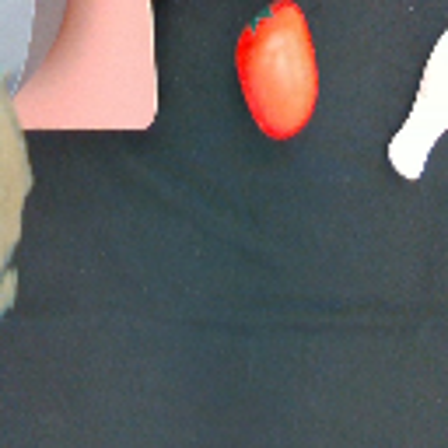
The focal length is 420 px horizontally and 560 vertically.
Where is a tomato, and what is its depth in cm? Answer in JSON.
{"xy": [278, 68], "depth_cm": 29.1}
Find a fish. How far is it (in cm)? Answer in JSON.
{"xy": [421, 120], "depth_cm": 33.6}
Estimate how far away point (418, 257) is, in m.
0.377
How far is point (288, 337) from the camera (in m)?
0.385
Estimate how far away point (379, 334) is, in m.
0.393
